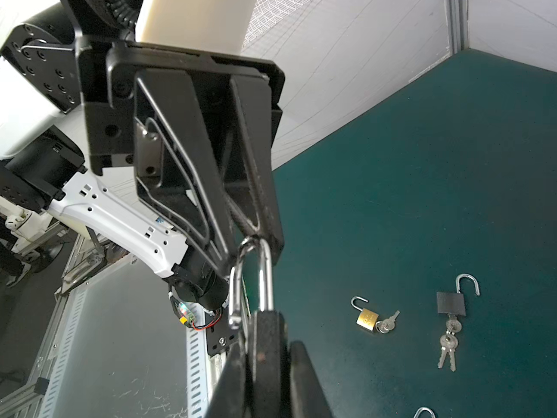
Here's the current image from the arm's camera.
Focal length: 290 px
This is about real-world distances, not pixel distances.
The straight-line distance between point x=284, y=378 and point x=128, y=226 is 0.43 m.
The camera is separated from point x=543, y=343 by 0.35 m.
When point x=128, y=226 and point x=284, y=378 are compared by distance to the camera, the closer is point x=284, y=378.
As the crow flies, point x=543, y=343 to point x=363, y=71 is 0.62 m.
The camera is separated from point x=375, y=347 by 0.42 m.
